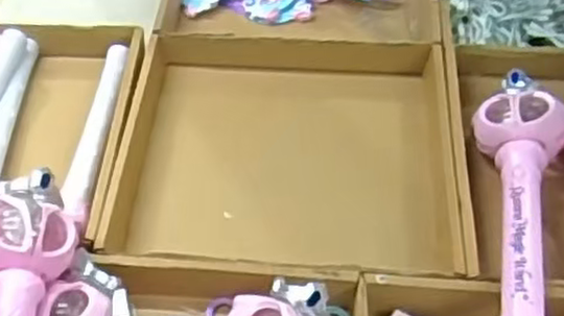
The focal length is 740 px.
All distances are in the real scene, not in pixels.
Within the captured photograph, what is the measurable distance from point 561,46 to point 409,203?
0.995ft

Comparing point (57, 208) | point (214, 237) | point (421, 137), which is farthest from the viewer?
point (421, 137)

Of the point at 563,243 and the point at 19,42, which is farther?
the point at 19,42

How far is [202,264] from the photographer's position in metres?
0.754

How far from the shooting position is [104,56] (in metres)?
0.983

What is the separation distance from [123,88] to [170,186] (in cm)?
14.2

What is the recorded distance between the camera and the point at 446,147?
841 mm

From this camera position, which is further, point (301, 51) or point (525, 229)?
point (301, 51)

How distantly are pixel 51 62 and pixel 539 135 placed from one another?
24.45 inches

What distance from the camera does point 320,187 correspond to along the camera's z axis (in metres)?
0.859

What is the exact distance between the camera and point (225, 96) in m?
0.912

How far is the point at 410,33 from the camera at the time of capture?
1046 millimetres

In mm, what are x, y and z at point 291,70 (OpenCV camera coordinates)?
(12, -110, 926)

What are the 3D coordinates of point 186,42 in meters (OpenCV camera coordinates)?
(-0.125, -0.151, 0.951)

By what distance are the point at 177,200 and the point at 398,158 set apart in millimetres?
266

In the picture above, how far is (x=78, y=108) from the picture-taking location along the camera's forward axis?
94.2 cm

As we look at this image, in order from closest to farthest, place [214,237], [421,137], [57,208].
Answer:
[57,208]
[214,237]
[421,137]

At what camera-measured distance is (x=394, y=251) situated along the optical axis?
2.724 ft

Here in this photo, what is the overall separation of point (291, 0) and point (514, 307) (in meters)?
0.557

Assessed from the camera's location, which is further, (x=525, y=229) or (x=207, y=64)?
(x=207, y=64)

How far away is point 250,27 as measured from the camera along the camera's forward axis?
1020 millimetres

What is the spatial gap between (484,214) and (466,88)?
0.680ft

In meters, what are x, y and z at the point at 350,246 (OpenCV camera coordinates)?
(0.075, 0.098, 0.832)
